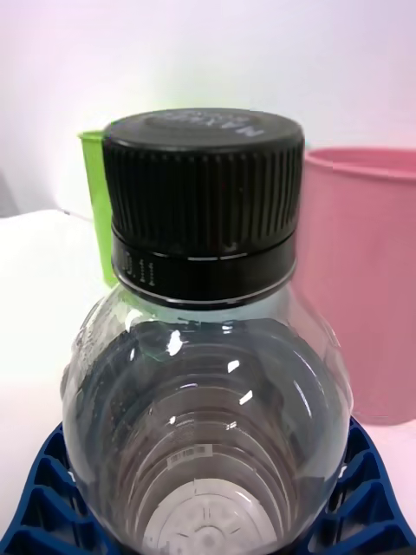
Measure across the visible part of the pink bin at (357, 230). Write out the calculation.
Real size ≈ 25.3 cm
Edge pixels: (355, 148), (355, 414)
Apparent size = 414 - 148 = 266 px
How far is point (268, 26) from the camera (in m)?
0.393
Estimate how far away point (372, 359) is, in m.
0.274
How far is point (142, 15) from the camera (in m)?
0.498
